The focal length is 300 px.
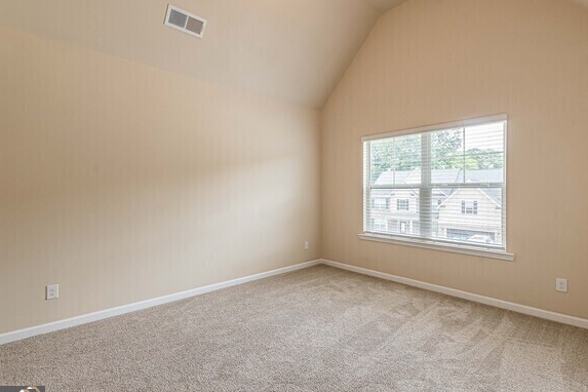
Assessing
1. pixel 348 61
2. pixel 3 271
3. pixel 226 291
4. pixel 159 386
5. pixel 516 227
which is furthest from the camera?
pixel 348 61

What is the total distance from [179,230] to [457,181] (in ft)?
10.7

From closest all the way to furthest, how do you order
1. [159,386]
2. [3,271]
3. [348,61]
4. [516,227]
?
[159,386] → [3,271] → [516,227] → [348,61]

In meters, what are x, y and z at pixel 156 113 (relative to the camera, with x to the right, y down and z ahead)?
(-1.49, -0.90, 3.31)

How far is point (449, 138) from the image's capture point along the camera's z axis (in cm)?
349

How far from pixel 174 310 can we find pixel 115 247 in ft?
2.86

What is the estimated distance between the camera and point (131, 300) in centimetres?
318

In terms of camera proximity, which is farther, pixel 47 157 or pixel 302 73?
pixel 302 73

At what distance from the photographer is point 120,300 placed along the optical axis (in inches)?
123

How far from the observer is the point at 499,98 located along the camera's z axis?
305cm

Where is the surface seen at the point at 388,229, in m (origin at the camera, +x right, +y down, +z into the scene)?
(1.31, 0.46, 4.19)

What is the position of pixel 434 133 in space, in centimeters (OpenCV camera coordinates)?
(170, -75, 362)

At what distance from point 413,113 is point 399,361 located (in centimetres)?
284

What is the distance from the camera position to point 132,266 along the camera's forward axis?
320cm

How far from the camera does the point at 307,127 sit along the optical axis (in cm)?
481

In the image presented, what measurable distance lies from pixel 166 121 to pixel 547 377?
3925 mm

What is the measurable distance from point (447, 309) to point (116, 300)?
3.35 m

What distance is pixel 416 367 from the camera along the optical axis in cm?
210

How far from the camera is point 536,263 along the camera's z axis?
288 cm

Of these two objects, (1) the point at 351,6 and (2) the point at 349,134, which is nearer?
(1) the point at 351,6

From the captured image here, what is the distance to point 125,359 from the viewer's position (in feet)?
7.40

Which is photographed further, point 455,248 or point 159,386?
point 455,248

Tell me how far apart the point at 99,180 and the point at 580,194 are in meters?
4.42
